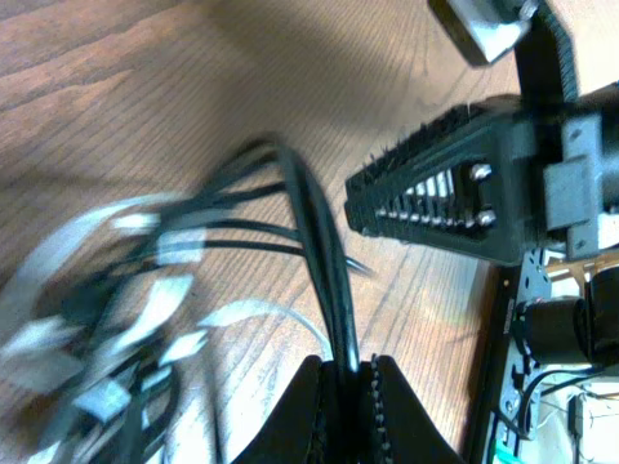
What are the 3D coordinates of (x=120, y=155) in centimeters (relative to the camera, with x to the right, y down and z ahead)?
(-10.5, -4.3, 24.5)

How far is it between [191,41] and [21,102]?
0.380 ft

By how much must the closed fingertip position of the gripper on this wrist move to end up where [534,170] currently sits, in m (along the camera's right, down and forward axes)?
(0.081, -0.058, 0.064)

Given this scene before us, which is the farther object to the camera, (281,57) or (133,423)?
(281,57)

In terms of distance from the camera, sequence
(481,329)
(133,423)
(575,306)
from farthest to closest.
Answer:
(481,329), (575,306), (133,423)

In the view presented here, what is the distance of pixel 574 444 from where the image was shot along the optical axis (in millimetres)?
2212

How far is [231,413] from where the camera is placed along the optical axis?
9.64 inches

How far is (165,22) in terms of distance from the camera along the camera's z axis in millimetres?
284

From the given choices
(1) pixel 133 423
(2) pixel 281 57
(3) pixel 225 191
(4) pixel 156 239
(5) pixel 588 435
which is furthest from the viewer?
(5) pixel 588 435

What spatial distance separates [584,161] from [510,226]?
0.04 meters

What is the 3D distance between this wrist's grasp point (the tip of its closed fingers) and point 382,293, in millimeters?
257

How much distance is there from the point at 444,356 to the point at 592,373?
0.432 feet

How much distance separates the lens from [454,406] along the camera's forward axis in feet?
1.20

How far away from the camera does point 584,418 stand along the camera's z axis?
2265 mm

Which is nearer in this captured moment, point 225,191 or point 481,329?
point 225,191

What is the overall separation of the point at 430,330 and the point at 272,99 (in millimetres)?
240

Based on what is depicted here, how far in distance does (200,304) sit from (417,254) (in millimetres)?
216

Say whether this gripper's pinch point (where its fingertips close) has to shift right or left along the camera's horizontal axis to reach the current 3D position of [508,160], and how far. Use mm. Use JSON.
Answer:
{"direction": "right", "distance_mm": 71}

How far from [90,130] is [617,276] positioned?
1.325ft

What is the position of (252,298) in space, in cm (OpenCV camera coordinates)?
(-3.6, 4.2, 27.2)

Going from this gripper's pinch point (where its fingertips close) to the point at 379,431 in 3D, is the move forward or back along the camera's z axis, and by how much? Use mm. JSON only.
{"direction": "back", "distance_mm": 28}

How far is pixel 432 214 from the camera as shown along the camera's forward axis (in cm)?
18.5

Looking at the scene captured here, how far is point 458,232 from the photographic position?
0.595ft

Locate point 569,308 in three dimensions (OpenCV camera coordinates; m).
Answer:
(0.244, 0.072, 0.371)

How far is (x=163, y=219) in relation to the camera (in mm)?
250

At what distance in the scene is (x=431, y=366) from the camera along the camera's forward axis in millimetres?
360
